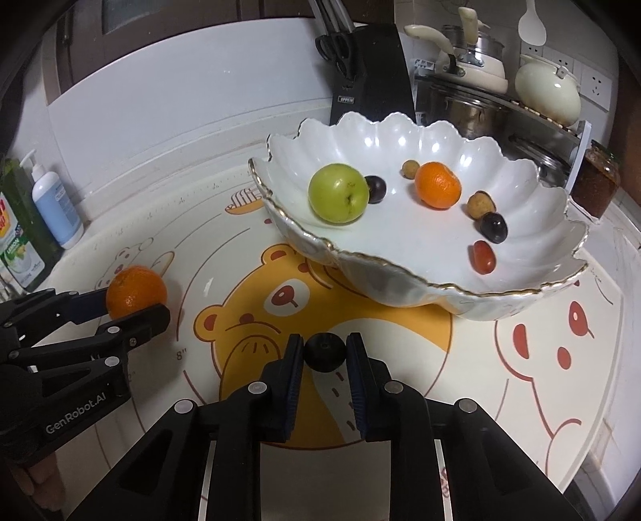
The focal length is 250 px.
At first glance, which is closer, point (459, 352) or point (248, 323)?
point (459, 352)

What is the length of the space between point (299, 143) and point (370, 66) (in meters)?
0.24

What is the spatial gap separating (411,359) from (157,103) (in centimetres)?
47.3

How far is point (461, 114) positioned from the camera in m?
0.37

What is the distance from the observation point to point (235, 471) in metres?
0.04

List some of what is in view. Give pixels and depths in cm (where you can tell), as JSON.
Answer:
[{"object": "dark grape", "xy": [325, 353], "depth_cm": 11.0}, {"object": "scalloped bowl", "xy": [521, 289]}]

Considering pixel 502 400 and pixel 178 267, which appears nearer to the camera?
pixel 502 400

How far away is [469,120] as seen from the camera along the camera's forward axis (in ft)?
1.21

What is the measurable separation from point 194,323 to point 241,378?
5.6cm

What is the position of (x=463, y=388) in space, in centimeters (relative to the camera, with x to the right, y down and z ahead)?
(8.2, 6.6, 11.7)

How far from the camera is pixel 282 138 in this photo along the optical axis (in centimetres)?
20.6

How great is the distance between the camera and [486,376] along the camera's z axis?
11.9 centimetres

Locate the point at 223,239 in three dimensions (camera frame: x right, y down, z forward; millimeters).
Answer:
(-92, -33, 213)

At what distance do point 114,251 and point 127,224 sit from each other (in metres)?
0.06

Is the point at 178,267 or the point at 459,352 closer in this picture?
the point at 459,352

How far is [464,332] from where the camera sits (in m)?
0.14

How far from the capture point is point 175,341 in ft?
0.48

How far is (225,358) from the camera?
13.8 centimetres
